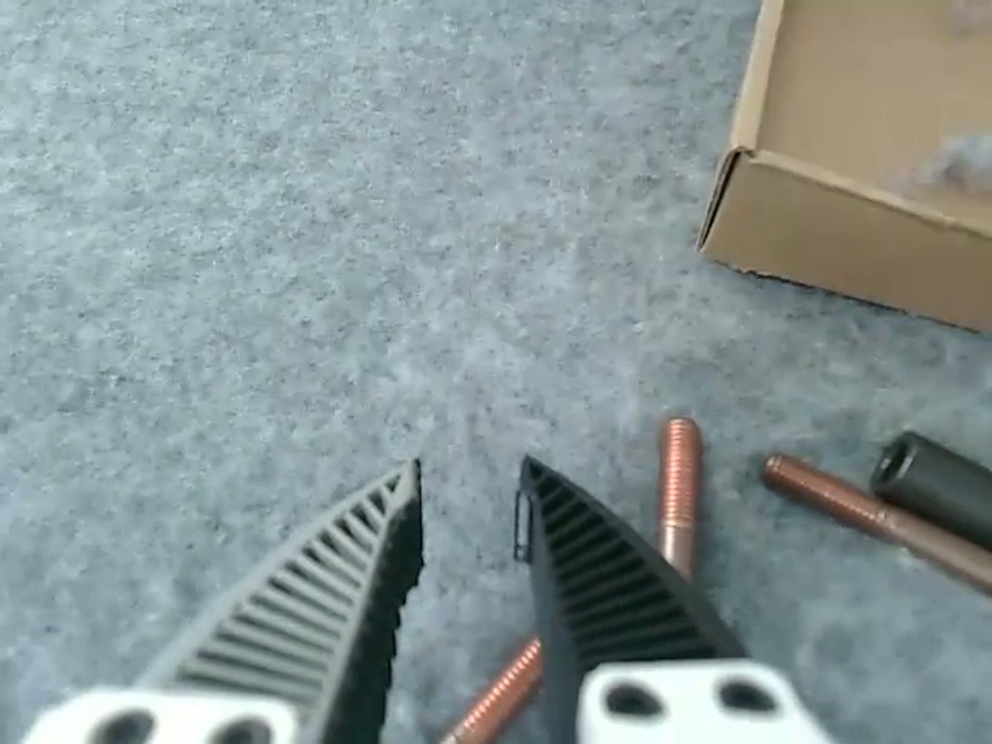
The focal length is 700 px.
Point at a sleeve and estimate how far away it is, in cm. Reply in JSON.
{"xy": [938, 482], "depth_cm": 15.6}
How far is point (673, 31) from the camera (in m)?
0.232
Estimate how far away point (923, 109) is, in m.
0.209
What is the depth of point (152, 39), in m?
0.243
